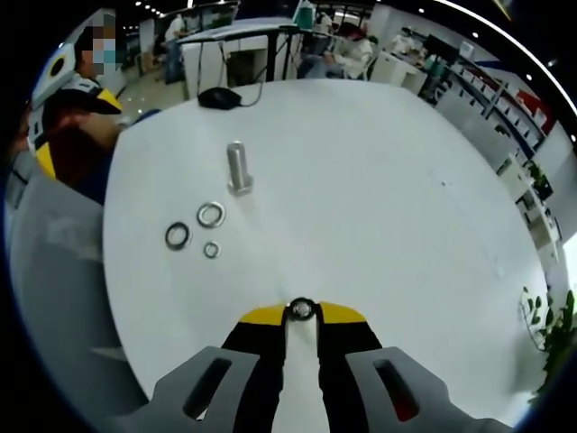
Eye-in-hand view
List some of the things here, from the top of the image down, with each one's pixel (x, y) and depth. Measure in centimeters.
black computer mouse: [220, 98]; 32.4 cm
silver metal bolt: [241, 183]; 22.1 cm
white desk: [361, 196]; 25.8 cm

